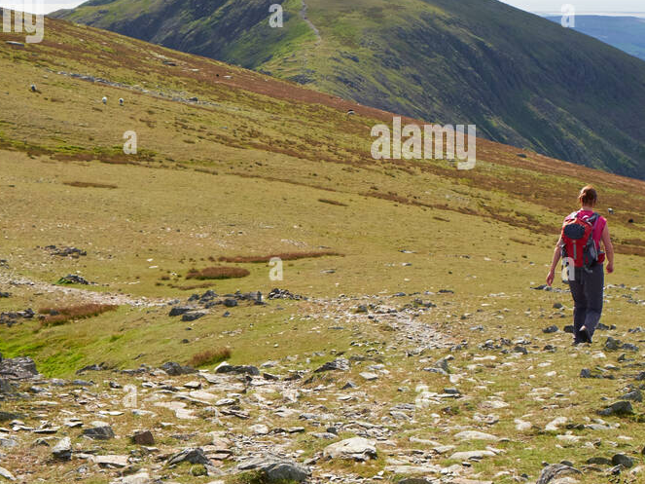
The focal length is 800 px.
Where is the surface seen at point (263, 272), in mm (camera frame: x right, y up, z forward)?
(-3278, -1684, 46618)

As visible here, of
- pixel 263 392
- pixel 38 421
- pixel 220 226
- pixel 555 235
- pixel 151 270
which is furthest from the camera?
pixel 555 235

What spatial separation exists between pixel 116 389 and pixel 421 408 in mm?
8619

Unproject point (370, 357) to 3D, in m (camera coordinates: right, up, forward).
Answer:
(1.61, -3.80, 26.69)

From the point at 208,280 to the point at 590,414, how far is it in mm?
28460

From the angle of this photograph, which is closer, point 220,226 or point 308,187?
point 220,226

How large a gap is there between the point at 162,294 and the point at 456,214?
42360mm

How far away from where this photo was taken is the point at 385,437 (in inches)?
723

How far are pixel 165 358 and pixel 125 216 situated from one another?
30.8 m

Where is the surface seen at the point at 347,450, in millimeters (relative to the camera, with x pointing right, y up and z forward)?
(559, -4289, 16961)

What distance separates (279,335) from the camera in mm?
30282

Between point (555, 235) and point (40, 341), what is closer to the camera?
point (40, 341)

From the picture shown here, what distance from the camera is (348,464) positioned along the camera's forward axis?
16.3 meters

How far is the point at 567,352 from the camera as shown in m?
25.7

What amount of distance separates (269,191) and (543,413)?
184 ft

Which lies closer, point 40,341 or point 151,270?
point 40,341

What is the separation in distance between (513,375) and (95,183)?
168ft

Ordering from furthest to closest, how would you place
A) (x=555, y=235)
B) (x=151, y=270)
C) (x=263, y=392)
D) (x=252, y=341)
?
(x=555, y=235), (x=151, y=270), (x=252, y=341), (x=263, y=392)

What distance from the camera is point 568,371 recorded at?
2331 centimetres

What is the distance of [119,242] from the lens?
51.3 meters

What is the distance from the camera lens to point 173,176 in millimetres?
75041

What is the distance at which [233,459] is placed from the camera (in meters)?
17.0

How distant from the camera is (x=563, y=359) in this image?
24.7 metres
